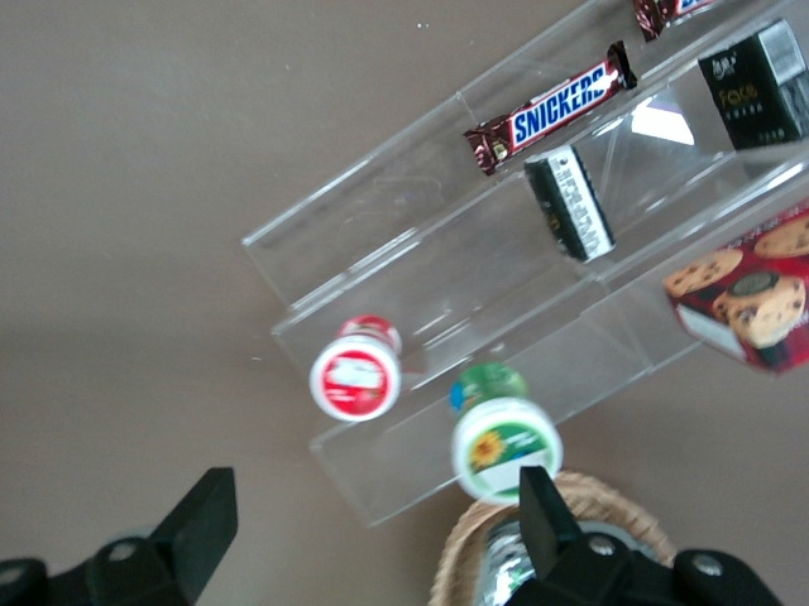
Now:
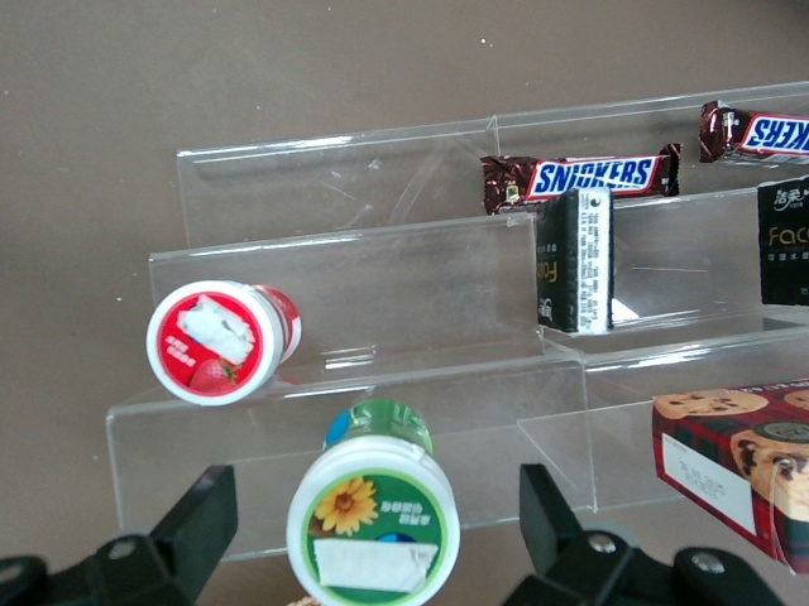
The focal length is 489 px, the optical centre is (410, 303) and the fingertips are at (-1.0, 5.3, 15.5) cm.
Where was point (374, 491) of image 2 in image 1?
[498, 435]
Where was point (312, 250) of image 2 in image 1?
[378, 276]
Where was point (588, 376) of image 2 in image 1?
[610, 284]
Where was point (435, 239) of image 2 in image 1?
[460, 225]
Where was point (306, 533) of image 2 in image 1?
[471, 471]
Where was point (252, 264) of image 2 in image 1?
[342, 306]
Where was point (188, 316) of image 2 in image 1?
[334, 373]
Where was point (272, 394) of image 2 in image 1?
[404, 391]
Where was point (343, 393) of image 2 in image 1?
[449, 370]
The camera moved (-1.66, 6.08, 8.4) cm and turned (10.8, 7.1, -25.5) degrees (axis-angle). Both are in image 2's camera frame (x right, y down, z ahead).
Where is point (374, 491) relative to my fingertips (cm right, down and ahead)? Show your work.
Match in image 1: (498, 435)
Lens distortion: small
Corrected for the turn = (498, 435) rotated by (-10.8, -7.1, 25.5) degrees = (352, 550)
Shift in y = 550 - 491 = 59 px
Pixels from centre = 550 - 303 = 247 px
Depth = (focal length × move down - pixels from centre × move ahead) / shift = (489 × 6.08 - 247 × 8.4) / 59 = (2973.12 - 2074.8) / 59 = 898.32 / 59 = 15.2 cm
Right of the camera = (x - centre x) × depth / focal length = (374 - 410) × 15.2 / 489 = -1.1 cm
Down from the camera = (y - centre y) × depth / focal length = (491 - 303) × 15.2 / 489 = 5.8 cm
From the fingertips = (right, down, depth) - fingertips = (-1.1, 5.8, 15.2) - (-1.0, 5.3, 15.5) = (-0.1, 0.5, -0.3) cm
Between the fingers? yes
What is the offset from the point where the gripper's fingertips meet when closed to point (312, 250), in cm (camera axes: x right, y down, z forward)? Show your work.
Match in image 1: (378, 276)
Lens distortion: small
Corrected for the turn = (378, 276) rotated by (-10.8, -7.1, 25.5) degrees = (313, 341)
Shift in y = 341 - 250 = 91 px
Pixels from centre = 341 - 303 = 38 px
Depth = (focal length × move down - pixels from centre × move ahead) / shift = (489 × 6.08 - 38 × 8.4) / 91 = (2973.12 - 319.2) / 91 = 2653.92 / 91 = 29.2 cm
Right of the camera = (x - centre x) × depth / focal length = (312 - 410) × 29.2 / 489 = -5.9 cm
Down from the camera = (y - centre y) × depth / focal length = (250 - 303) × 29.2 / 489 = -3.2 cm
From the fingertips = (right, down, depth) - fingertips = (-5.9, -3.2, 29.2) - (-1.0, 5.3, 15.5) = (-4.9, -8.5, 13.7) cm
Between the fingers? no
